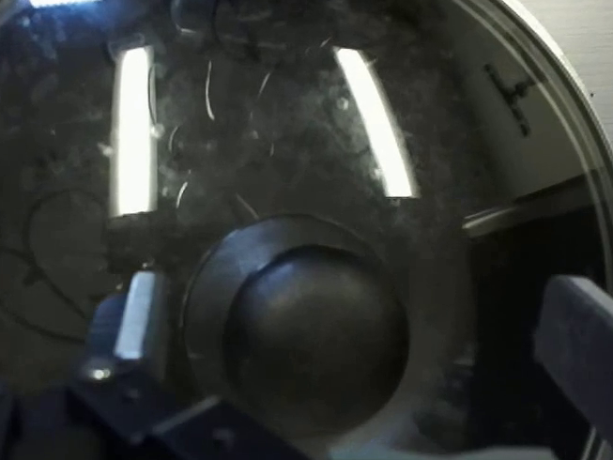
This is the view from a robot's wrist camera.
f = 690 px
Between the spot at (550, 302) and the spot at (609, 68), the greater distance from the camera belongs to the spot at (609, 68).
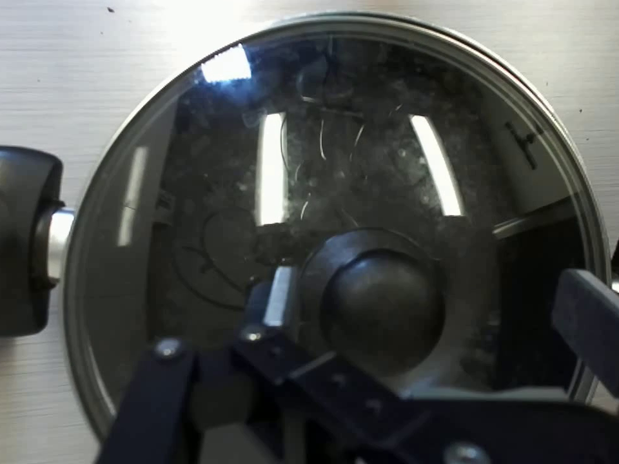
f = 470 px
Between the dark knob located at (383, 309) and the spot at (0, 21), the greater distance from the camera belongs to the spot at (0, 21).
